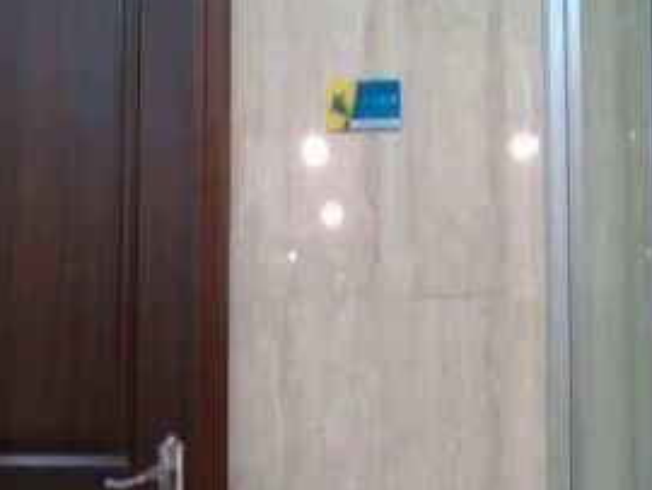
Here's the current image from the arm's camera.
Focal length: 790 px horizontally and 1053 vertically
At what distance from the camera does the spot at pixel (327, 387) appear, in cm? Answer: 119.6 centimeters
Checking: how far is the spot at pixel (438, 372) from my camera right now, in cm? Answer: 119.6 centimeters
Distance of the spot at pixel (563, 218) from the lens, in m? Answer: 1.198 meters
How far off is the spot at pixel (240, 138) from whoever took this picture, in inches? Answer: 49.7 inches
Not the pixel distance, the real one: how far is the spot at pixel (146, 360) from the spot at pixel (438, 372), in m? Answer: 0.488 meters
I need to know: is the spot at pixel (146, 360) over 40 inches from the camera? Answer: yes
